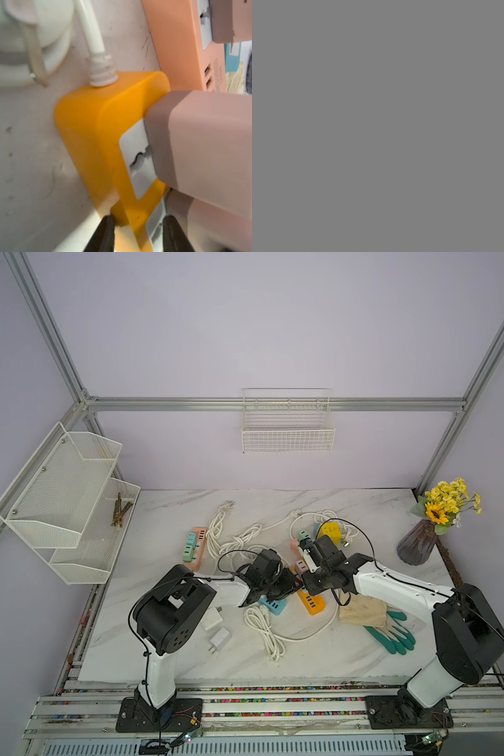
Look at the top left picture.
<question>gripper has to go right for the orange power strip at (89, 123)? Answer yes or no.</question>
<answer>No</answer>
